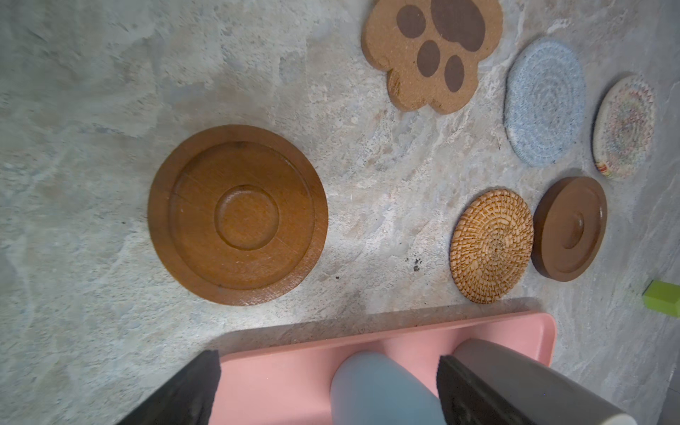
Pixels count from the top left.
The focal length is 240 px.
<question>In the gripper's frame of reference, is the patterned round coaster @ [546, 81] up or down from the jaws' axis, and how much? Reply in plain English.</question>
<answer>Around 0.098 m up, I think.</answer>
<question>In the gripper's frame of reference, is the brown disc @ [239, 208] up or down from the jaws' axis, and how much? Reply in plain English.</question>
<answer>Around 0.024 m up, I think.</answer>
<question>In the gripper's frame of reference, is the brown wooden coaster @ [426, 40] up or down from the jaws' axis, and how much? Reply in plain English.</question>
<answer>Around 0.122 m up, I think.</answer>
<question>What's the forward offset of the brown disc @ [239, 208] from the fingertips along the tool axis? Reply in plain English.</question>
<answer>Estimated 0.084 m.</answer>
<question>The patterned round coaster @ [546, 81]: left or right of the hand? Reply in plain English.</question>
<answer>My answer: right.</answer>
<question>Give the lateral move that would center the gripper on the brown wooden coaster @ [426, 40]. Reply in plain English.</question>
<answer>Roughly 0.072 m right.</answer>
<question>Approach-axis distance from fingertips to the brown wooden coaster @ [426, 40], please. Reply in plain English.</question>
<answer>Roughly 0.156 m ahead of the tips.</answer>
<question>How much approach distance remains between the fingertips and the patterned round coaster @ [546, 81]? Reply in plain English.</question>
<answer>About 0.199 m.</answer>
